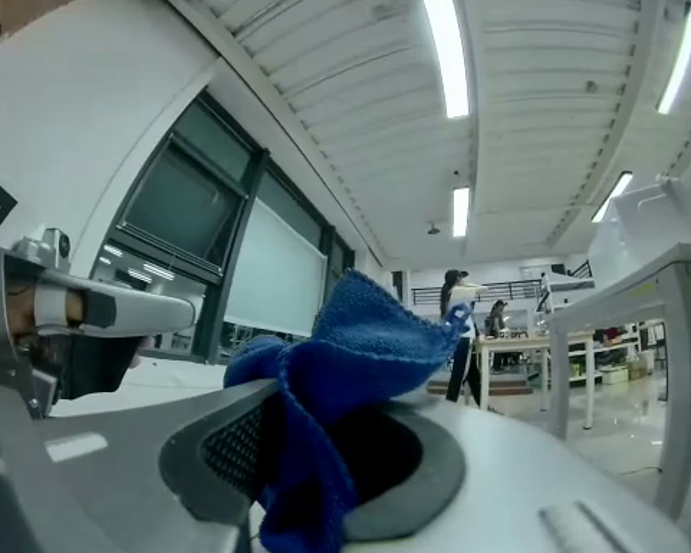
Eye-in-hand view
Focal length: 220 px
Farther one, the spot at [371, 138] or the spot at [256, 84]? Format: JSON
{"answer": "spot at [371, 138]"}
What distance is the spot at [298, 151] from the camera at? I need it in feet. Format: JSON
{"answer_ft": 6.8}
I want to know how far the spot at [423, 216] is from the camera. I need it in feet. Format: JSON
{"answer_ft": 11.0}
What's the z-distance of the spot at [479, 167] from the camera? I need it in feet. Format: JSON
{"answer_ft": 7.0}
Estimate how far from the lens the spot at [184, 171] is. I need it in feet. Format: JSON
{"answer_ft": 4.1}
